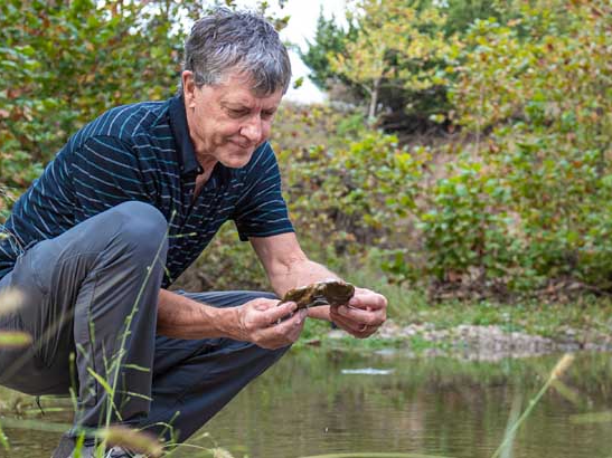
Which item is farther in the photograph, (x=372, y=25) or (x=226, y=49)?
(x=372, y=25)

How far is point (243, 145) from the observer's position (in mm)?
2548

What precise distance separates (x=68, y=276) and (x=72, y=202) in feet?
0.93

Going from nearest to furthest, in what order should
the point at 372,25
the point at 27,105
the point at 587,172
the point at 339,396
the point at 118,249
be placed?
the point at 118,249 < the point at 339,396 < the point at 27,105 < the point at 587,172 < the point at 372,25

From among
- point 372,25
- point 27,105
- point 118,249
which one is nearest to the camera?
point 118,249

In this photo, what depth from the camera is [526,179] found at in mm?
9847

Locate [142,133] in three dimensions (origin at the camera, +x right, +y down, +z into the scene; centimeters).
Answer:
(-38, -22, 261)

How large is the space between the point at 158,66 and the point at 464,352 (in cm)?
289

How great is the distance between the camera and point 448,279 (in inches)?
412

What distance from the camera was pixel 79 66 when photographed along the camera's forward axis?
7.44m

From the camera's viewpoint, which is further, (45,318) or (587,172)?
(587,172)

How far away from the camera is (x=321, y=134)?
738 inches

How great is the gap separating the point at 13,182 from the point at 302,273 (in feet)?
15.1

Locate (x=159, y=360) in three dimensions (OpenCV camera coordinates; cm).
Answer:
(-38, 34, 285)

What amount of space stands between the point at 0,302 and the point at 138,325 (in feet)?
1.20

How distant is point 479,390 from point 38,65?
3.57m

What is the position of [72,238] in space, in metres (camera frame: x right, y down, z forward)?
(-0.51, 0.02, 2.41)

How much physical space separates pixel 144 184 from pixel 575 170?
7630 mm

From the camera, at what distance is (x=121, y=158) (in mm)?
2583

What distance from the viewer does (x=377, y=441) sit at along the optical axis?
3501 mm

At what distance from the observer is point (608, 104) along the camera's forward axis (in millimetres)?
9524

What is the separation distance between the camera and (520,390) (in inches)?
199

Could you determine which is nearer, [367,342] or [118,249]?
[118,249]
